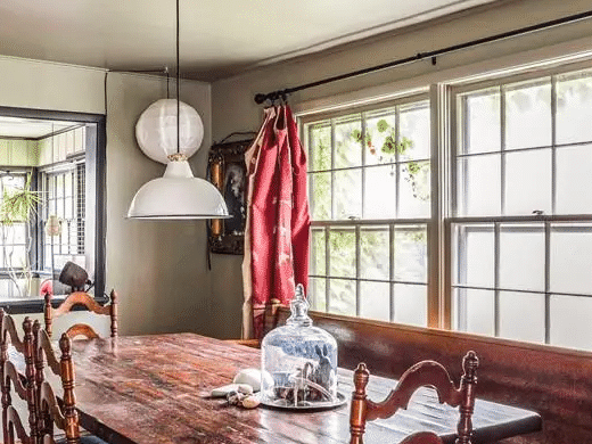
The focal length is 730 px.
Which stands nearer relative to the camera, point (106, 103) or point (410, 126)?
point (410, 126)

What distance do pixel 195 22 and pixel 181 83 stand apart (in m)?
1.51

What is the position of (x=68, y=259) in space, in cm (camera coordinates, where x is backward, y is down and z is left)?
(-562, 29, 181)

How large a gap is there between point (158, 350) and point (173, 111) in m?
1.68

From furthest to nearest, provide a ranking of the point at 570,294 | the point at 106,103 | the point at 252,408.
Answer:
the point at 106,103 → the point at 570,294 → the point at 252,408

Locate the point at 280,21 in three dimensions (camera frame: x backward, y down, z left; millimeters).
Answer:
(-3881, -1070, 88)

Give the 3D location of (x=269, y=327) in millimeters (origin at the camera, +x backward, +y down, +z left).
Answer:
(-4369, 635, 167)

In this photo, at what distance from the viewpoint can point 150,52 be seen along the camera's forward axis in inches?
177

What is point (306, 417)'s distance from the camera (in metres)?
2.27

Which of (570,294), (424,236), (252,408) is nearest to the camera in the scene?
(252,408)

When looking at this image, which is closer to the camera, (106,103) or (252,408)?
(252,408)

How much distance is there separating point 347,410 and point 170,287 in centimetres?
307

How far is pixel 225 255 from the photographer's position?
5270 millimetres

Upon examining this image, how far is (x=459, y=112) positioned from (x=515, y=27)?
1.60ft

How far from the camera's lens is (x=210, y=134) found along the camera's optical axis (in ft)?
17.8

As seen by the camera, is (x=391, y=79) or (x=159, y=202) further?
(x=391, y=79)

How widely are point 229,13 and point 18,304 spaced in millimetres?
2280

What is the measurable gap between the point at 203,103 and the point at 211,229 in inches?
37.8

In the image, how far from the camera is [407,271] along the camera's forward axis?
4059 mm

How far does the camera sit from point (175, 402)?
2447 millimetres

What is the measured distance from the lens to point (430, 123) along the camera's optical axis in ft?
12.7

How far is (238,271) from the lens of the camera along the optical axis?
5.13 metres

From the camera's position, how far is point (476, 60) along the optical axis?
3663 millimetres
